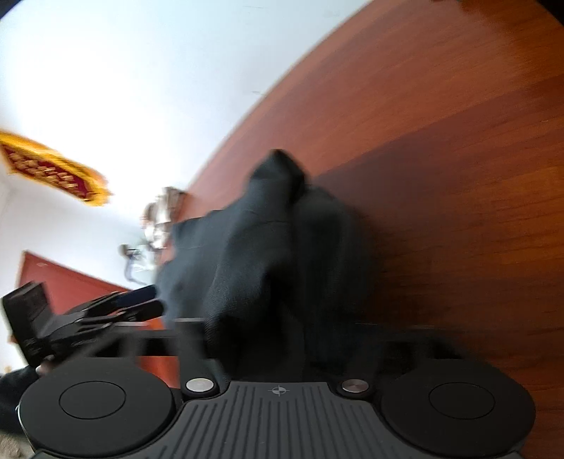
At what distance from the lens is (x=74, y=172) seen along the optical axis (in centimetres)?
104.9

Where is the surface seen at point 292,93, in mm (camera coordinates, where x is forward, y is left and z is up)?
(359, -21, 245)

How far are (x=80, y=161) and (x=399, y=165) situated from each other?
4.394 ft

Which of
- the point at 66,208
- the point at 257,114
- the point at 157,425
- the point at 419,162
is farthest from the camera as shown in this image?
the point at 66,208

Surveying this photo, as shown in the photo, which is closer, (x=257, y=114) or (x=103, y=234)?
(x=257, y=114)

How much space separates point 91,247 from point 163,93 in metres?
2.092

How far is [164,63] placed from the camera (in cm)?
43.4

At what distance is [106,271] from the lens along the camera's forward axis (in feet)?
7.171

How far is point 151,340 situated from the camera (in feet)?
0.245

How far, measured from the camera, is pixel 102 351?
0.215 ft

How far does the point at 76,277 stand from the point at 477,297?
2975 millimetres

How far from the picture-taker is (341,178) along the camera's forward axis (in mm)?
202

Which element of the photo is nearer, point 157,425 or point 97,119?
point 157,425

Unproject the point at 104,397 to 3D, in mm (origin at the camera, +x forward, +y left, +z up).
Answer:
(44, 42, -36)

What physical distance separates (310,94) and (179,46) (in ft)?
1.104

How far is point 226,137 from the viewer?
2.289 feet

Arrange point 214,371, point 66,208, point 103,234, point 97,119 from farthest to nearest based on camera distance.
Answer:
1. point 103,234
2. point 66,208
3. point 97,119
4. point 214,371

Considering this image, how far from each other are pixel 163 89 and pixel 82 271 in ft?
7.942

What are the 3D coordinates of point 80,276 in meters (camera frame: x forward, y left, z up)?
(2.115, 2.061, -0.295)

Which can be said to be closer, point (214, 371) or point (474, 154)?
point (214, 371)

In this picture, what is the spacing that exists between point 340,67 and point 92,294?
278.9cm

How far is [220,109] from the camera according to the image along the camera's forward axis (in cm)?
58.3

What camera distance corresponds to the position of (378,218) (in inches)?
6.18
